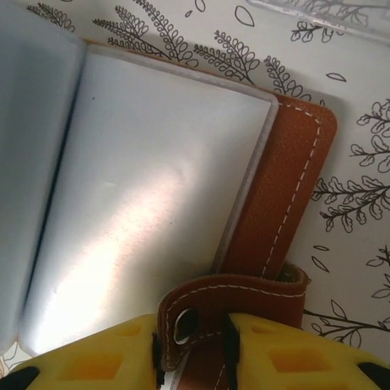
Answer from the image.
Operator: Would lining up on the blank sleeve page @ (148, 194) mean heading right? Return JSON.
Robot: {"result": false}
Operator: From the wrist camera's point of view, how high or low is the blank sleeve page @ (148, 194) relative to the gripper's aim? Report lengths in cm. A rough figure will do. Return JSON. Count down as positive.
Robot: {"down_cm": -4}
